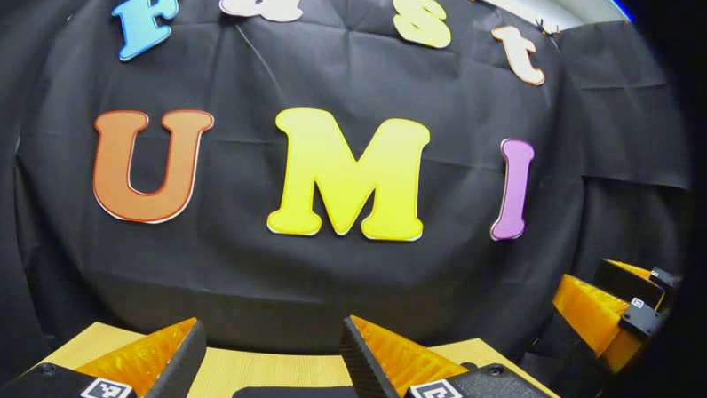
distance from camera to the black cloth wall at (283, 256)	54.0 cm.
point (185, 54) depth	50.8 cm.
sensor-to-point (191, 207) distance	50.7 cm.
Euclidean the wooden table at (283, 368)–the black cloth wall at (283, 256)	28.3 cm.
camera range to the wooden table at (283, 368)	49.1 cm.
